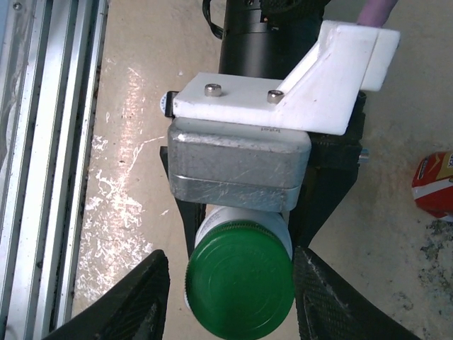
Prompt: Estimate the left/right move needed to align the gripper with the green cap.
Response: The side-to-side move that centers the gripper on the green cap is 0.003 m right.

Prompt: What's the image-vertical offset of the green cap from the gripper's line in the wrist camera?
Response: From the hand camera's perspective, the green cap is offset from the gripper centerline by 0.007 m down.

